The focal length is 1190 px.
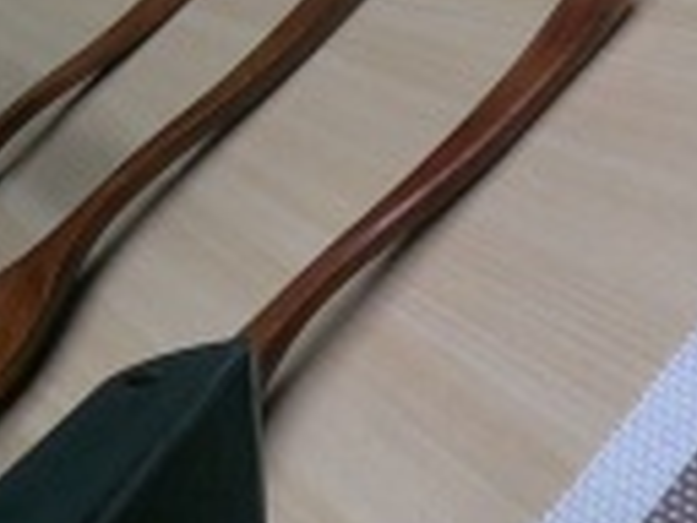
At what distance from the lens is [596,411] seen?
17.8cm

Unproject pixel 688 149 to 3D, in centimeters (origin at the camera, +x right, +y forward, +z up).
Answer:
(6.0, 20.3, 2.0)

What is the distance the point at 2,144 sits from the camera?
0.369 metres

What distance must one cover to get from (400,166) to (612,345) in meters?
0.082

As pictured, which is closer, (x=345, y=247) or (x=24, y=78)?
(x=345, y=247)

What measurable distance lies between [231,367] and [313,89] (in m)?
0.209

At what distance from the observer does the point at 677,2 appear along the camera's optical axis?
23.2cm

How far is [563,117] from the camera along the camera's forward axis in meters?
0.230

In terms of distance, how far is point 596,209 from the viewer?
207 millimetres

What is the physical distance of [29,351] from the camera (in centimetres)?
27.9

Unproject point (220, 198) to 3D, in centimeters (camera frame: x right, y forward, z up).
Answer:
(-2.8, 28.7, 1.4)

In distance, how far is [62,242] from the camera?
0.954ft

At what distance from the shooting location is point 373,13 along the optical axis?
0.304 metres

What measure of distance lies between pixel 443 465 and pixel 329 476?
23mm

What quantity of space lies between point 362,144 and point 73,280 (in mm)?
77

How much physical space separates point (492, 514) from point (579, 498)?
0.59 inches

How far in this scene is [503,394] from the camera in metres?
0.192

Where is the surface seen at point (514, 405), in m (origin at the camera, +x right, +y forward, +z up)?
(0.027, 0.189, -0.023)

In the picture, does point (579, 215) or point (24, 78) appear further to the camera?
point (24, 78)
